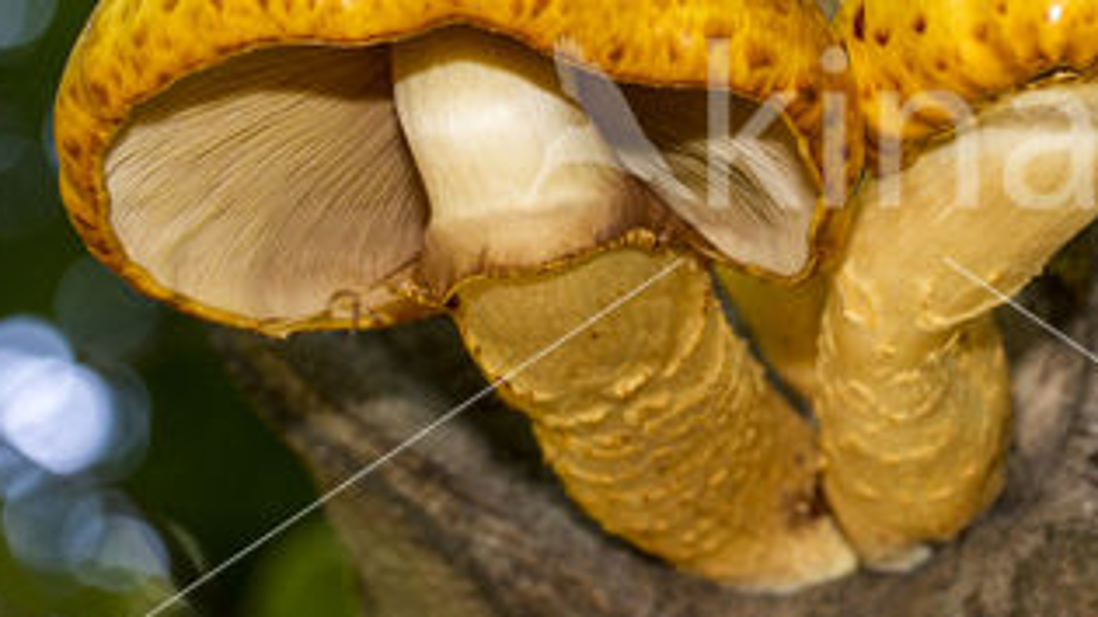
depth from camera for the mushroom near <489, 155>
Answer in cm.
29.5 centimetres
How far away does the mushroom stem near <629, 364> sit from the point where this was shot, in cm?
30.4 centimetres
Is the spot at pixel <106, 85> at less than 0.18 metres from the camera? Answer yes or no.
No
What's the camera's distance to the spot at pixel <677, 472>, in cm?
31.7 centimetres
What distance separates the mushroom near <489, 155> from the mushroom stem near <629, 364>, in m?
0.033 metres
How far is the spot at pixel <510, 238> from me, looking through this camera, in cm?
29.0 centimetres
